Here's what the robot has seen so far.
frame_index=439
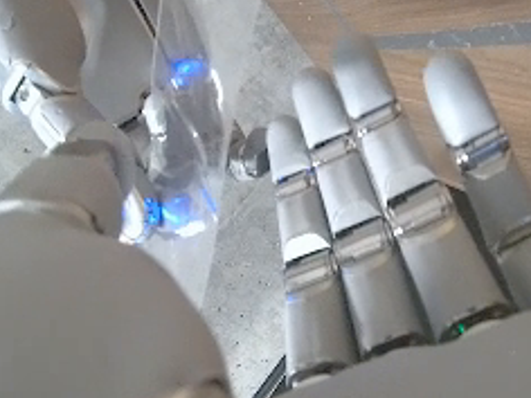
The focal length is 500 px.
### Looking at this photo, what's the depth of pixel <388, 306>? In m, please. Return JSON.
{"estimate_m": 0.103}

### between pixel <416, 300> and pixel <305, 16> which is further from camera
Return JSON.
{"estimate": "pixel <305, 16>"}

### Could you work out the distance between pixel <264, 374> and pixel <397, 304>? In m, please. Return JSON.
{"estimate_m": 0.861}

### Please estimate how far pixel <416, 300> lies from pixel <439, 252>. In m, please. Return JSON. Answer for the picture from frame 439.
{"estimate_m": 0.010}

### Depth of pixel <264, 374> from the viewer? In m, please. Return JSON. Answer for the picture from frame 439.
{"estimate_m": 0.916}

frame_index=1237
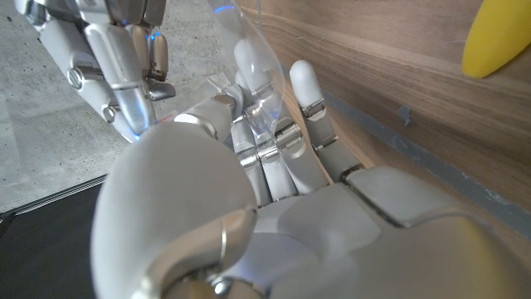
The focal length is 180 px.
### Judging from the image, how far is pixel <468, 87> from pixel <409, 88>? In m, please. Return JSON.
{"estimate_m": 0.044}

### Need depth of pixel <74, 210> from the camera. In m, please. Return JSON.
{"estimate_m": 0.582}

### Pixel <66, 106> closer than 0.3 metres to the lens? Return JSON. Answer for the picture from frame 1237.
{"estimate": false}

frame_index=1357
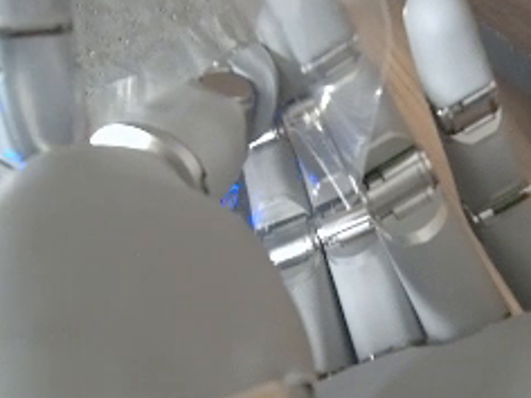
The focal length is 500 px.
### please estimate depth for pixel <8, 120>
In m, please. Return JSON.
{"estimate_m": 0.114}

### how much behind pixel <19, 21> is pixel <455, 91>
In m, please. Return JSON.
{"estimate_m": 0.022}

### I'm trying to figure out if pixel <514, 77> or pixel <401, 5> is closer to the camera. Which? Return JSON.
{"estimate": "pixel <514, 77>"}

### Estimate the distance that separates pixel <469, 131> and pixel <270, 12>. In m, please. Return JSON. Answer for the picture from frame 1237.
{"estimate_m": 0.404}

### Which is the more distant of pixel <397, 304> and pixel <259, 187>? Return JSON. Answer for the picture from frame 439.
{"estimate": "pixel <259, 187>"}

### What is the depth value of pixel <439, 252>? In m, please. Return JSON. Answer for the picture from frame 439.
{"estimate_m": 0.101}

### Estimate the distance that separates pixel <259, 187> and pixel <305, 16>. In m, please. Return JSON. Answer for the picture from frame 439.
{"estimate_m": 0.274}

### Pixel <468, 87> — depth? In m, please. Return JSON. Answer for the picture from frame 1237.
{"estimate_m": 0.144}

